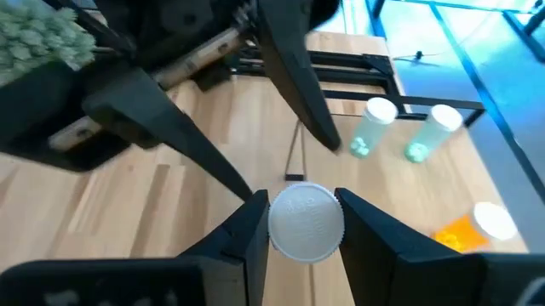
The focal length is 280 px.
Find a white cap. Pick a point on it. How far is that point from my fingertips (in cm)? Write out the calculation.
Where the fingertips would meet: at (304, 199), depth ~ 10.9 cm
White cap: at (305, 212), depth ~ 9.2 cm
Forward = object depth - fingertip depth = 9.2 - 10.9 = -1.7 cm
Right of the fingertips ~ -0.1 cm
Down from the fingertips ~ 0.1 cm
Total distance = sqrt(forward**2 + right**2 + down**2) = sqrt((-1.7)**2 + (-0.1)**2 + 0.1**2) = 1.7 cm
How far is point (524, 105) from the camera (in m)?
1.95
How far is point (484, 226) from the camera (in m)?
0.19
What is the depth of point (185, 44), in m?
0.14
